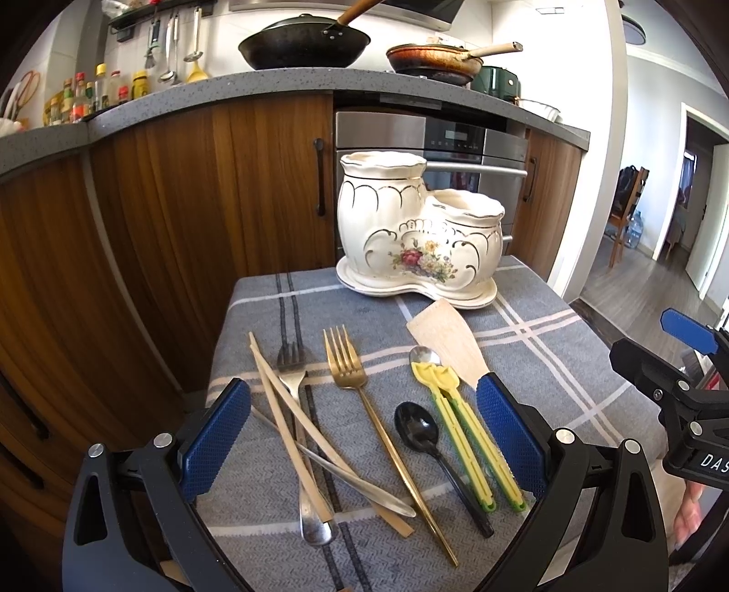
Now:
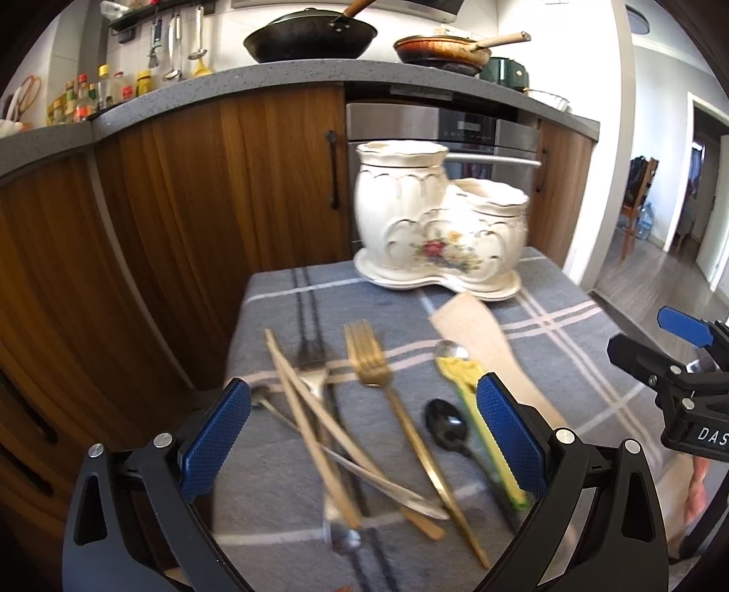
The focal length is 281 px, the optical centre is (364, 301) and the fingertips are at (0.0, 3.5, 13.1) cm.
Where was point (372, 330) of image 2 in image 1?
[348, 336]
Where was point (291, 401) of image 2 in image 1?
[271, 402]
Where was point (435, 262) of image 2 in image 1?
[413, 271]
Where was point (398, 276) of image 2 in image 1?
[377, 284]
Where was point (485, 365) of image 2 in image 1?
[458, 371]
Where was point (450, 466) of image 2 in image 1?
[420, 467]
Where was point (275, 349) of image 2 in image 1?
[257, 351]
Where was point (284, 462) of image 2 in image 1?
[263, 459]
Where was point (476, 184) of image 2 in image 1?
[456, 195]
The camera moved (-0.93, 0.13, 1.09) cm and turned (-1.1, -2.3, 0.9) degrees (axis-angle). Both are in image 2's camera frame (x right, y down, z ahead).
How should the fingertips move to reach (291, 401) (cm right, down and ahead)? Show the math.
Same point in image 1: (271, 402)
Lens distortion: small
With the camera's turn undone = (271, 402) rotated by (1.1, 2.3, -0.9) degrees = (285, 396)
Parallax in x = 285 - 291 = -6 px, too small to triangulate
Estimated depth ≈ 18.7 cm
Right of the camera ≈ -5.2 cm
Down from the camera ≈ 7.2 cm
Offset = (right, down, depth) - fingertips = (-5.2, 7.2, 18.7) - (0.0, 3.5, 13.1) = (-5.2, 3.7, 5.6) cm
Would closing now pinch that exact spot? no
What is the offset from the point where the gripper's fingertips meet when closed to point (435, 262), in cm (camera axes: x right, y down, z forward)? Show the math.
Same point in image 1: (413, 271)
Lens distortion: too large to triangulate
Estimated depth ≈ 27.2 cm
Right of the camera = (x - centre x) * depth / focal length = (435 - 364) * 27.2 / 281 = 6.9 cm
Down from the camera = (y - centre y) * depth / focal length = (262 - 301) * 27.2 / 281 = -3.8 cm
Offset = (right, down, depth) - fingertips = (6.9, -3.8, 27.2) - (0.0, 3.5, 13.1) = (6.9, -7.3, 14.1) cm
Would closing now pinch that exact spot? no
